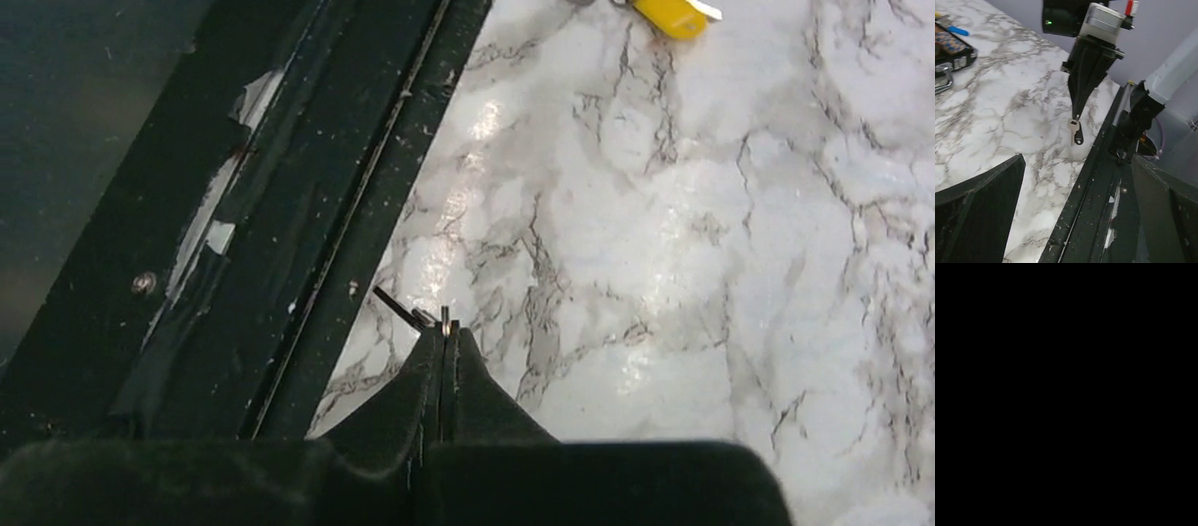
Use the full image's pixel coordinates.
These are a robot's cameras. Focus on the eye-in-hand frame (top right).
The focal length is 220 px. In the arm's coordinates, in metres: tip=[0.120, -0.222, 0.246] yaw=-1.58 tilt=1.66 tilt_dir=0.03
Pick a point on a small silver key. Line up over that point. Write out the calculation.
Small silver key: at (1073, 129)
Where the gripper would land: (1014, 255)
Error right in the picture ≈ 0.045 m
Error up in the picture ≈ 0.191 m
Picture right, in the arm's axes = (cos(yaw), sin(yaw)) = (cos(-1.58), sin(-1.58)) = (-0.009, -1.000)
Picture up, in the arm's axes = (-sin(yaw), cos(yaw)) = (1.000, -0.009)
Move = error right × picture right + error up × picture up = 0.045 × (-0.009, -1.000) + 0.191 × (1.000, -0.009) = (0.191, -0.047) m
New position = tip + move = (0.120, -0.222) + (0.191, -0.047) = (0.311, -0.269) m
Distance to move = √(0.191² + (-0.047)²) = 0.197 m
Lined up already (within 0.02 m)? 0.197 ≥ 0.02, so no
